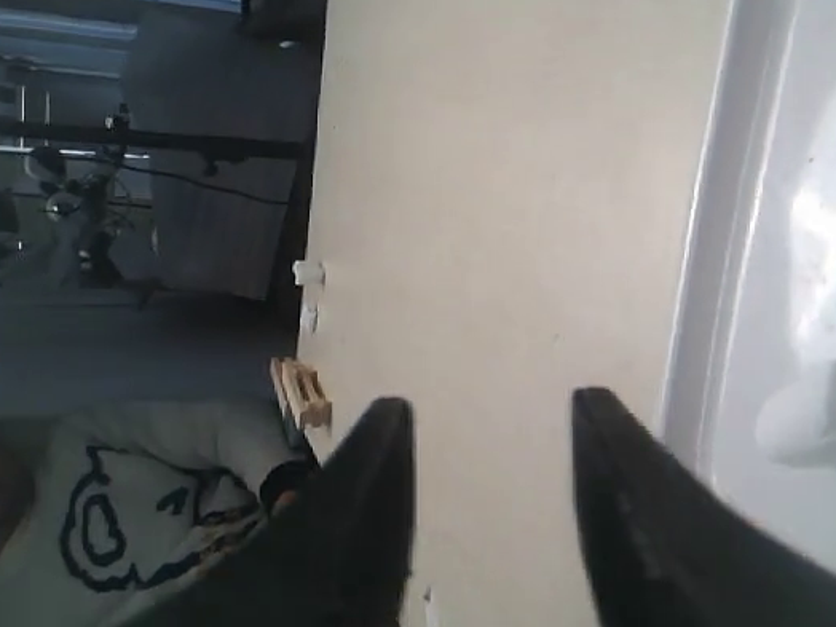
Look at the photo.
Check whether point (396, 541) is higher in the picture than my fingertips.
No.
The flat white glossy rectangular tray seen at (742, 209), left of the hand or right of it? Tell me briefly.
Going by the photo, right.
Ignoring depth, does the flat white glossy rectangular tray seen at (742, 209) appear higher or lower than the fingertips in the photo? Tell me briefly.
In the photo, the flat white glossy rectangular tray seen at (742, 209) appears higher than the fingertips.
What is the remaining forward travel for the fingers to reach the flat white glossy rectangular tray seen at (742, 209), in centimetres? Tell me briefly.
Approx. 12.1 centimetres.
